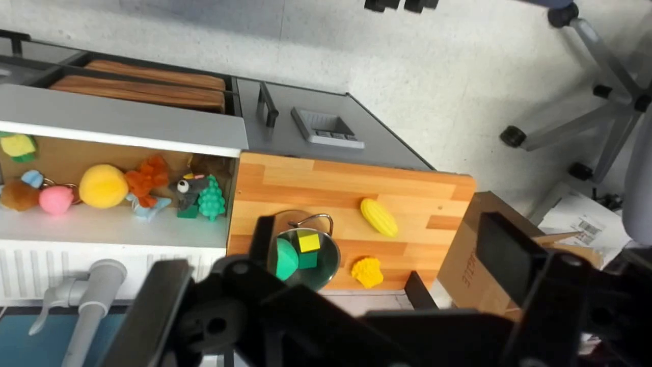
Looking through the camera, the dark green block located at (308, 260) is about 0.625 m away.
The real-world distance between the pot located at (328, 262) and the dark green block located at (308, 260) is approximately 0.034 m.
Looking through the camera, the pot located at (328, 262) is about 0.622 m away.
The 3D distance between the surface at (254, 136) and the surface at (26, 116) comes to 0.290 m.
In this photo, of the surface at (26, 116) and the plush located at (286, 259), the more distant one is the plush located at (286, 259).
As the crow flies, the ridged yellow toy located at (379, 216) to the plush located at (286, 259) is 0.164 m.
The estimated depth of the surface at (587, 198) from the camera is 1.373 m.
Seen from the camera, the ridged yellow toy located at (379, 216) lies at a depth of 0.565 m.
